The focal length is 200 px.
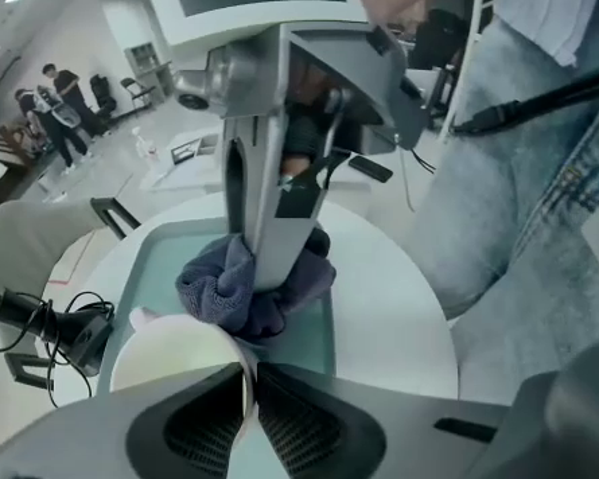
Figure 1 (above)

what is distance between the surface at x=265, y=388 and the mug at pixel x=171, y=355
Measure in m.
Approximately 0.071 m.
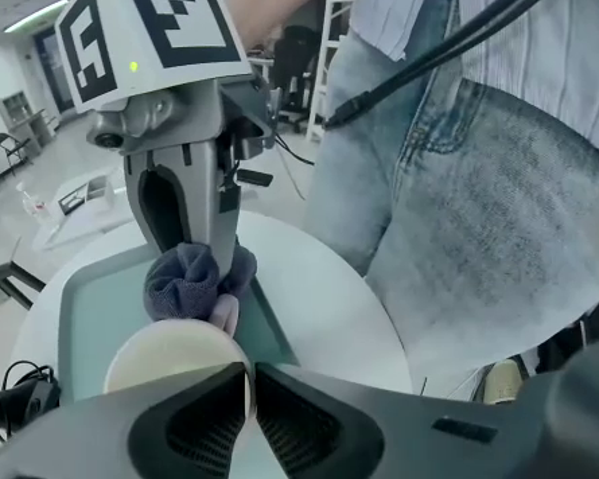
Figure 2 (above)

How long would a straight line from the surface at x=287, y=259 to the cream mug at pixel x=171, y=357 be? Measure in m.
I get 0.177 m.
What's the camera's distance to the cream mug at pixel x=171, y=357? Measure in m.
Its depth is about 0.098 m.
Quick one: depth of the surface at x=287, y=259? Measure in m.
Around 0.255 m.
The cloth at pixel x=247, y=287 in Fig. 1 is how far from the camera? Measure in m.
It's roughly 0.091 m from the lens.
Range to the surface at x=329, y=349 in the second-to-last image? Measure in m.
0.167 m from the camera.
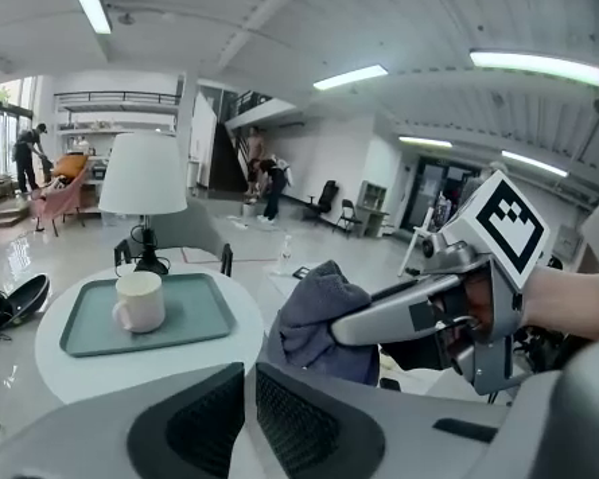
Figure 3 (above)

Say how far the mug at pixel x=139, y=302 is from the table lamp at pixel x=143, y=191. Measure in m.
Estimated: 0.223 m.
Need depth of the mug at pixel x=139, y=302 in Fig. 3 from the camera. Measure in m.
Around 0.260 m.
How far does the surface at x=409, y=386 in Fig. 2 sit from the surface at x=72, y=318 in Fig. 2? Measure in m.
That's roughly 0.394 m.
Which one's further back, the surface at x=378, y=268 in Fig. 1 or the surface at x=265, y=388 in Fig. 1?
That's the surface at x=378, y=268 in Fig. 1.
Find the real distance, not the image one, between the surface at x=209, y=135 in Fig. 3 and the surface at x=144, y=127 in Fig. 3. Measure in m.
2.106 m
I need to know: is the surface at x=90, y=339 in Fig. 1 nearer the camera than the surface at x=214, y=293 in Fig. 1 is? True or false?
False
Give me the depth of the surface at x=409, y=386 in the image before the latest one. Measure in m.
Its depth is about 0.181 m.
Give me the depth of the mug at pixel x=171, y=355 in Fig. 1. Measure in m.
The mug at pixel x=171, y=355 in Fig. 1 sits about 0.104 m away.
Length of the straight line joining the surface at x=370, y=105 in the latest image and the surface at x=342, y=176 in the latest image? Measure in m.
Roughly 1.657 m in a straight line.
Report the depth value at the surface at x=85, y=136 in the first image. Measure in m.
2.414 m, roughly.
